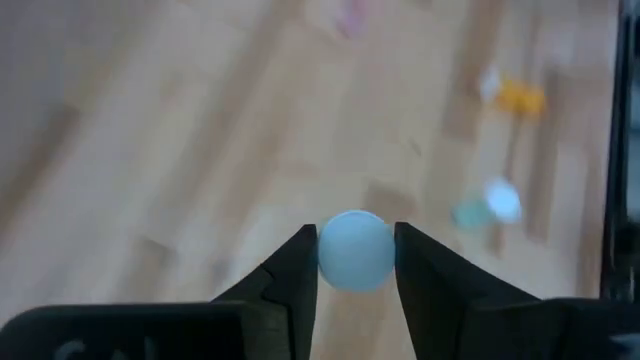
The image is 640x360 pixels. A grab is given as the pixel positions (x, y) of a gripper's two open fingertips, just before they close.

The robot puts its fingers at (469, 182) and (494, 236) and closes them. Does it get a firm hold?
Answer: Yes

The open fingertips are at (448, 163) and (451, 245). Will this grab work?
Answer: No

